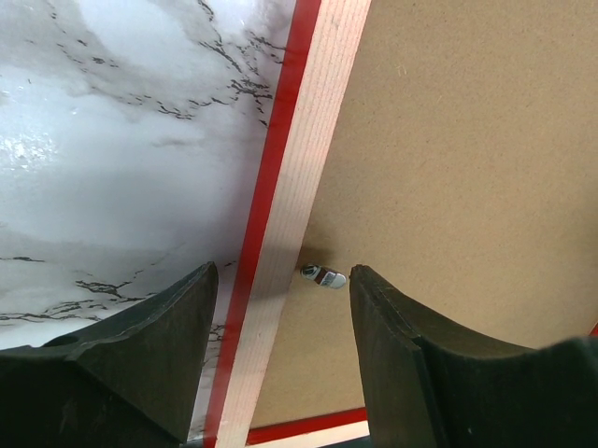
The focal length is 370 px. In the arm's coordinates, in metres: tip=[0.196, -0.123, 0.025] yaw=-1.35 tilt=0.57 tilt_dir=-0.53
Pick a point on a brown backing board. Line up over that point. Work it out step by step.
Brown backing board: pixel (460, 184)
Where the gripper would land: (283, 270)
Error right in the image ≈ 0.097 m
Error up in the image ≈ 0.021 m
Image right, in the arm's axes = (cos(yaw), sin(yaw)) = (cos(-1.35), sin(-1.35)) = (0.219, -0.976)
Image up, in the arm's axes = (-sin(yaw), cos(yaw)) = (0.976, 0.219)
Move = error right · image right + error up · image up = 0.097 · (0.219, -0.976) + 0.021 · (0.976, 0.219) = (0.042, -0.090) m
New position = tip + move = (0.196, -0.123) + (0.042, -0.090) = (0.238, -0.213) m
Length of the move = √(0.042² + (-0.090)²) = 0.099 m
Lined up before the move (within 0.02 m)? 0.099 ≥ 0.02, so no
